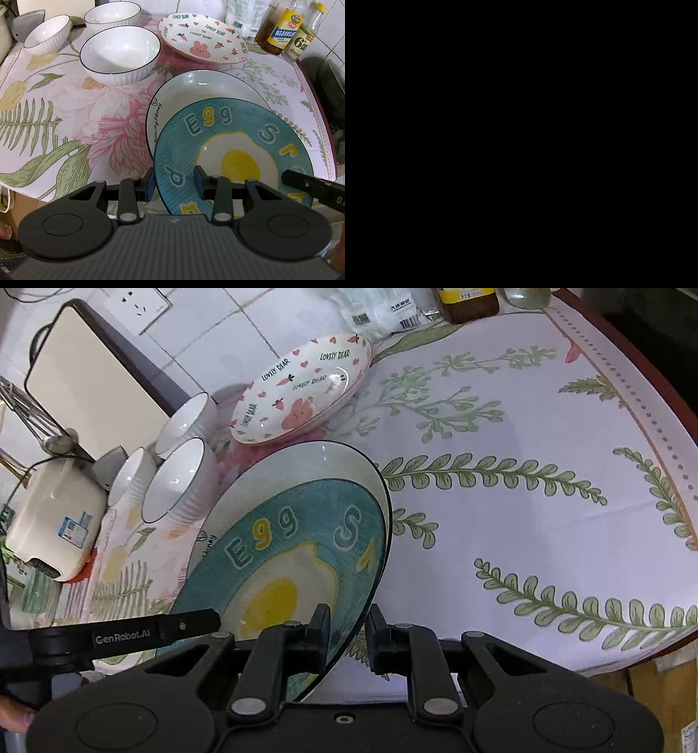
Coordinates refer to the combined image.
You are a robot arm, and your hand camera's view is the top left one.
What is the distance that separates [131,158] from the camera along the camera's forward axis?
199mm

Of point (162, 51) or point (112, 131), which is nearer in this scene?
point (112, 131)

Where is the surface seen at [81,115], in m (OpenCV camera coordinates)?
(-0.137, -0.027, 0.209)

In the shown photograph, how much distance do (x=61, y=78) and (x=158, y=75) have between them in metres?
0.183

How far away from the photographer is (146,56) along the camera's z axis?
23.6cm

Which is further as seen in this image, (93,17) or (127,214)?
(93,17)

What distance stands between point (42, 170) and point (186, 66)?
29.6 centimetres

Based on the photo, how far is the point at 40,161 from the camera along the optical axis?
172 mm

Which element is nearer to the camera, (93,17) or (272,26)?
(93,17)

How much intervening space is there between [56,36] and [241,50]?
389mm

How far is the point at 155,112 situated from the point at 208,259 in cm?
17.3

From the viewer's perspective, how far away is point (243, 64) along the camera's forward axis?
313 millimetres

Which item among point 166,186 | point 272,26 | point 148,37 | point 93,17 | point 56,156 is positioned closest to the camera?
point 166,186

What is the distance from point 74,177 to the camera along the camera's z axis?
175 mm

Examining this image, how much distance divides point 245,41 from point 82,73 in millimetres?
413

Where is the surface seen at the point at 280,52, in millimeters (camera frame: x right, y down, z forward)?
(322, -247, 364)

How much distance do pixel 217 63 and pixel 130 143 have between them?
7.65 inches

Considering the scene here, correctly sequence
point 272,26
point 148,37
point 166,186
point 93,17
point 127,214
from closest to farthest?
point 127,214 → point 166,186 → point 148,37 → point 93,17 → point 272,26

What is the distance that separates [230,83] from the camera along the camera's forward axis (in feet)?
0.768

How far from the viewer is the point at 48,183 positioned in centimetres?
16.4

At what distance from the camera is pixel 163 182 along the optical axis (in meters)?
0.141

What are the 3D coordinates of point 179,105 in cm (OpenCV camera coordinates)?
(0.7, -3.9, 22.0)

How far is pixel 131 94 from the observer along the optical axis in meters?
0.236
